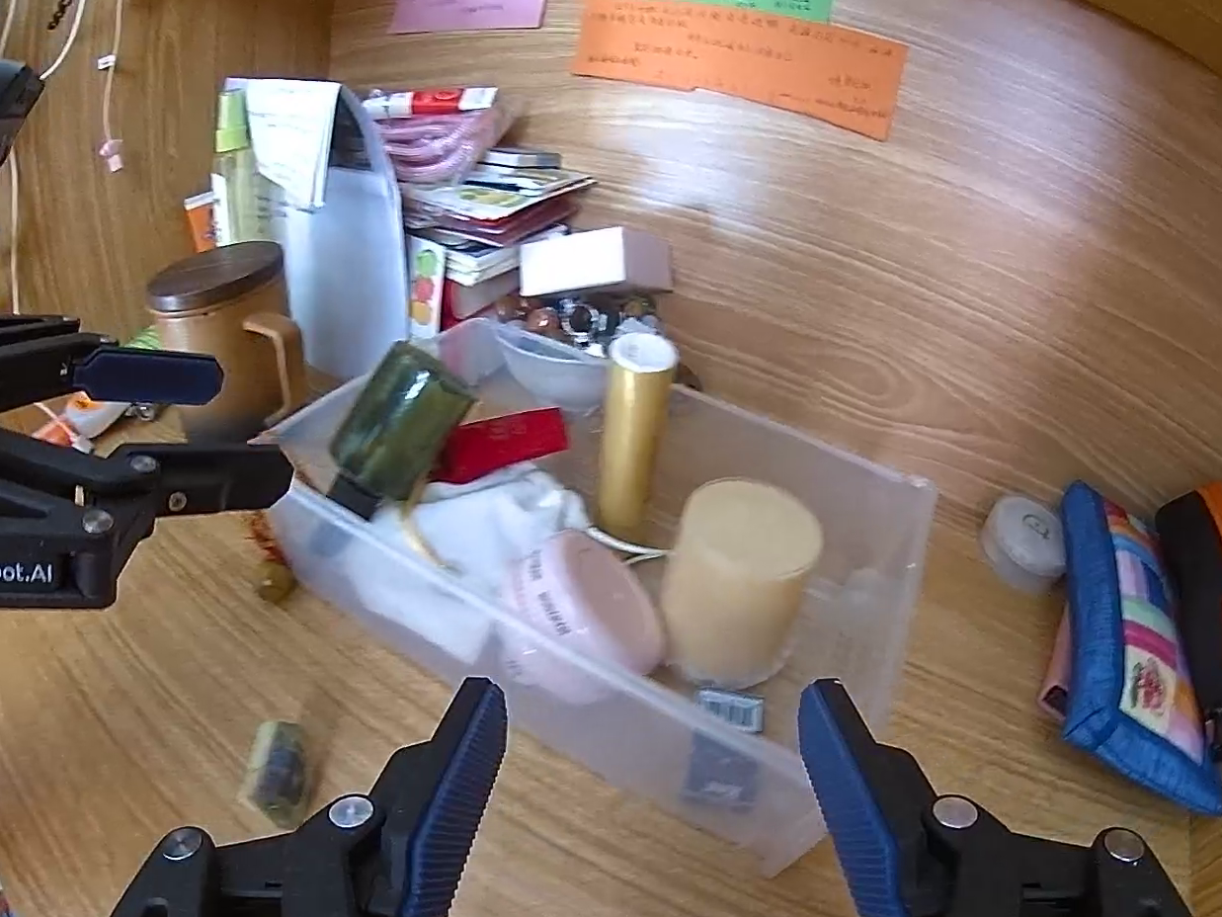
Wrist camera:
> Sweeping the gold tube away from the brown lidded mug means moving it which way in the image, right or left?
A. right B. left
A. right
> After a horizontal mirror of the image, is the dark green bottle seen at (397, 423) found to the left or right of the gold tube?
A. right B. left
A. right
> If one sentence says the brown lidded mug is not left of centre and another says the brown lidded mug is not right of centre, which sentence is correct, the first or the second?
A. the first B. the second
B. the second
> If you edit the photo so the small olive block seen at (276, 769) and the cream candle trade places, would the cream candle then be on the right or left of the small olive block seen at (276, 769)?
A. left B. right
A. left
